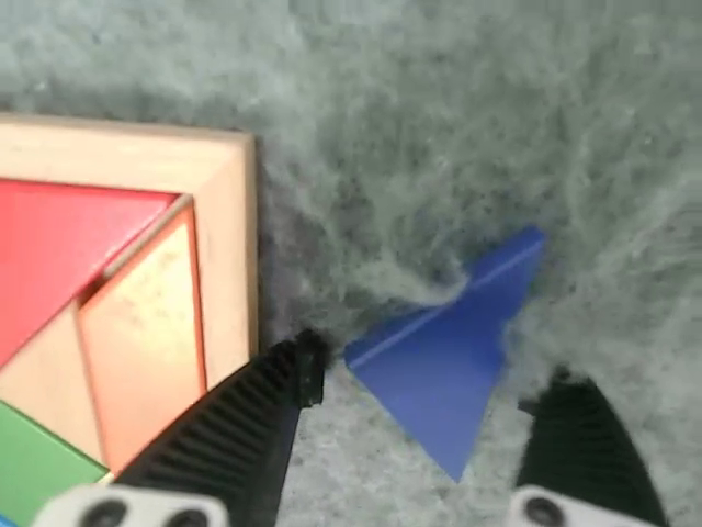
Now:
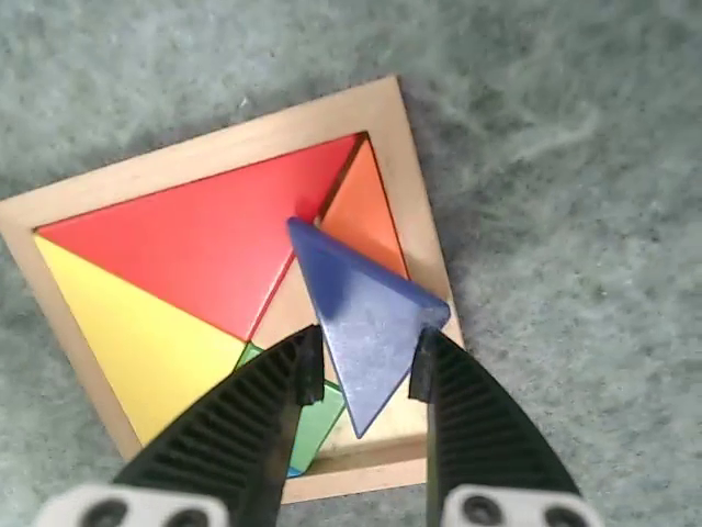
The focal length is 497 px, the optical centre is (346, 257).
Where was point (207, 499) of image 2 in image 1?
on the gripper
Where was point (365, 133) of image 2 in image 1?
[191, 198]
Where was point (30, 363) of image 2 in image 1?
out of view
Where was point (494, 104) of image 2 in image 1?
[362, 211]
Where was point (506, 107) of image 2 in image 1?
[374, 220]
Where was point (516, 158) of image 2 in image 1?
[369, 278]
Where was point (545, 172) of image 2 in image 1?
[396, 303]
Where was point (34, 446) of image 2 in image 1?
out of view
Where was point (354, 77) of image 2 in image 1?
[203, 115]
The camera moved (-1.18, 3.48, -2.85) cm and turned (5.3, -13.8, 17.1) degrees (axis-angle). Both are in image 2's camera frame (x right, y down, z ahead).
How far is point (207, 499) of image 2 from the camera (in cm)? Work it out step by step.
In image 1: it moves with the camera, so can't triangulate
Depth by eye ≈ 7.4 cm
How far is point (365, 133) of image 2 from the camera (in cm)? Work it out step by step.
In image 1: (191, 198)
Lens distortion: small
Without the rotation = (191, 198) rotated by (-5.3, 13.8, -17.1) degrees = (311, 274)
Shift in y = 274 − 133 = 141 px
Pixels from centre = 274 − 257 = 17 px
Depth = (focal length × move down − pixels from centre × move ahead) / shift = (497 × 3.48 − 17 × (-2.85)) / 141 = (1729.56 − (-48.45)) / 141 = 1778.01 / 141 = 12.6 cm
